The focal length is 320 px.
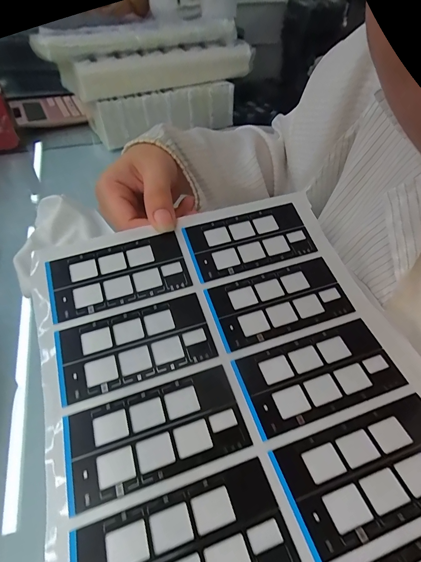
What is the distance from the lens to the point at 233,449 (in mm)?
162

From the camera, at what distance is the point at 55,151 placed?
49.7 cm

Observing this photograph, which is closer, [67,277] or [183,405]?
[183,405]

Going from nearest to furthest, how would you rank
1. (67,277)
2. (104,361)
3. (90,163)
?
(104,361), (67,277), (90,163)

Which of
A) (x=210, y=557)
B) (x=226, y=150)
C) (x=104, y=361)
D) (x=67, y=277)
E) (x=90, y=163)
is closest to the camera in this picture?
(x=210, y=557)

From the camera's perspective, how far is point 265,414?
17.3 centimetres

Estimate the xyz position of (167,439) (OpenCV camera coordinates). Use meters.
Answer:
(-0.022, 0.081, 0.165)

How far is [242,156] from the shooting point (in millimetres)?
341

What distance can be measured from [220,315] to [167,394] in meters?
0.058

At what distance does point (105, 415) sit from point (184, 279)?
94mm

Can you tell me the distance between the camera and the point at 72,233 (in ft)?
1.094

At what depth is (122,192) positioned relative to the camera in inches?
9.62

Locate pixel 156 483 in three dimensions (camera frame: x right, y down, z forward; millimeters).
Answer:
(-26, 96, 154)

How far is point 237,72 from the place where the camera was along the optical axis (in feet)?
1.716

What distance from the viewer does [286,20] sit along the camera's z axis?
2.055 metres

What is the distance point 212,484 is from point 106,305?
0.118 metres

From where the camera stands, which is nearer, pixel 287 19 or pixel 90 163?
pixel 90 163

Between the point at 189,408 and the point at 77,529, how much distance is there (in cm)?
7.0

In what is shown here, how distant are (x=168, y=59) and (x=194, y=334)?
53.2cm

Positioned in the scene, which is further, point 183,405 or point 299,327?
point 299,327

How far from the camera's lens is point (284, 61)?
2.100 metres

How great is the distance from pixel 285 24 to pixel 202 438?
8.504ft

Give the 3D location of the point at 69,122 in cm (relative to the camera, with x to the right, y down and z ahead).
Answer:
(-23.8, -26.8, 54.5)
